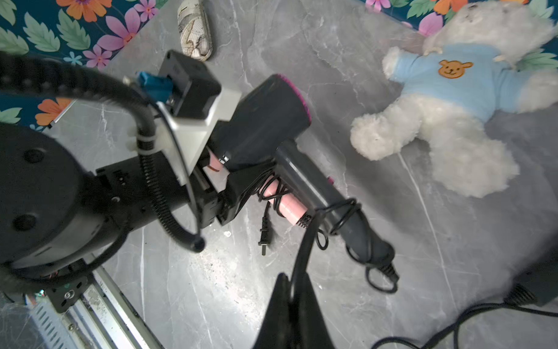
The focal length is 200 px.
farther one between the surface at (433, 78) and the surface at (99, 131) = the surface at (99, 131)
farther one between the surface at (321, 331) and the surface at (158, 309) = the surface at (158, 309)
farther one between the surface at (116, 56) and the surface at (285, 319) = the surface at (116, 56)
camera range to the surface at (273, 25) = 45.3cm
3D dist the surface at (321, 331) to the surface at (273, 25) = 53.0cm
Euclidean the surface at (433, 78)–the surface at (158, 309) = 56.1cm
